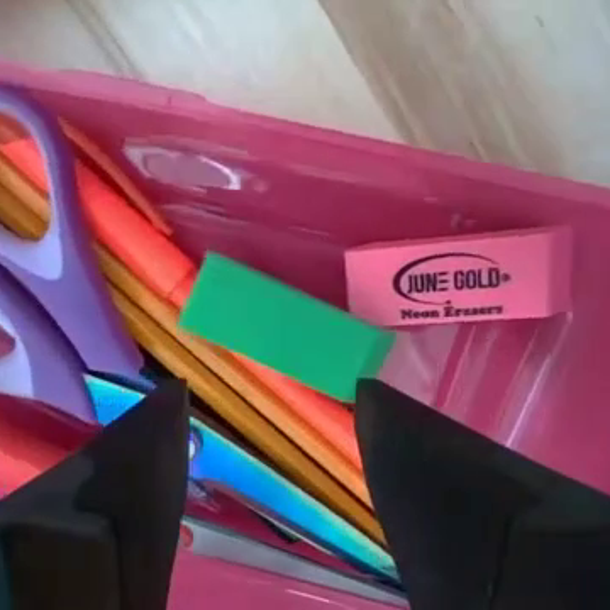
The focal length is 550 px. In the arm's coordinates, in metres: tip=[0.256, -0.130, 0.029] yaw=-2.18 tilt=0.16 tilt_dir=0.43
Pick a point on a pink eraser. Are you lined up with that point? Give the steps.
Pink eraser: at (488, 277)
Going straight down, the gripper lands at: (280, 369)
Offset right in the image ≈ 0.046 m
Offset up in the image ≈ 0.021 m
Image right, in the arm's axes = (cos(yaw), sin(yaw)) = (cos(-2.18), sin(-2.18)) = (-0.572, -0.820)
Image up, in the arm's axes = (-sin(yaw), cos(yaw)) = (0.820, -0.572)
Move = offset right × image right + offset up × image up = 0.046 × (-0.572, -0.820) + 0.021 × (0.820, -0.572) = (-0.009, -0.050) m
Target = tip + move = (0.256, -0.130) + (-0.009, -0.050) = (0.247, -0.180) m
Length of the move = √((-0.009)² + (-0.050)²) = 0.051 m
Lined up (within 0.02 m)? 0.051 ≥ 0.02, so no
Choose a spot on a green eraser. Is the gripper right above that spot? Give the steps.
Green eraser: at (248, 312)
Going straight down, the gripper lands at: (280, 369)
Offset right in the image ≈ -0.008 m
Offset up in the image ≈ 0.013 m
Image right, in the arm's axes = (cos(yaw), sin(yaw)) = (cos(-2.18), sin(-2.18)) = (-0.572, -0.820)
Image up, in the arm's axes = (-sin(yaw), cos(yaw)) = (0.820, -0.572)
Move = offset right × image right + offset up × image up = -0.008 × (-0.572, -0.820) + 0.013 × (0.820, -0.572) = (0.015, -0.001) m
Target = tip + move = (0.256, -0.130) + (0.015, -0.001) = (0.271, -0.131) m
Length of the move = √(0.015² + (-0.001)²) = 0.015 m
Lined up (within 0.02 m)? 0.015 < 0.02, so yes
